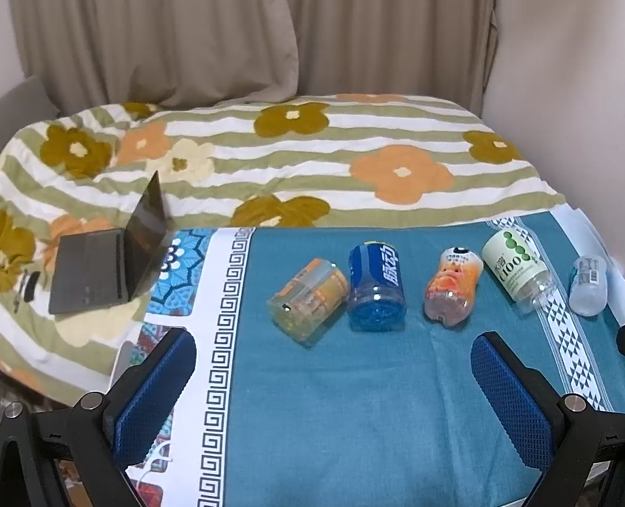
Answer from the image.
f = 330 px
I need to know which is nearer the camera, the surface at (557, 135) or the yellow-orange cup at (307, 299). -> the yellow-orange cup at (307, 299)
Find the distance between the blue cup at (376, 285) and the camera. (in centimetres) A rough figure will do. -> around 33 centimetres
Please compare the flowered bedspread at (311, 152) and the white-green cup at (515, 271) and say which is nearer to the camera. -> the white-green cup
Is the table at (363, 417) more remote from the camera than the half-open laptop at (109, 258)? Yes or no? -> no
Say how far the half-open laptop at (109, 258) is from the yellow-orange cup at (307, 299). (in centimetres) A rough figure will do. -> around 62 centimetres
The orange cup at (450, 285) or the surface at (526, 152), which one's closer? -> the orange cup at (450, 285)
How far into the scene is the surface at (126, 43), counting from the camera? (in centimetres) A rough figure will do. -> around 108 centimetres
hey which is further back, the surface at (326, 324) or the surface at (86, 115) -> the surface at (86, 115)
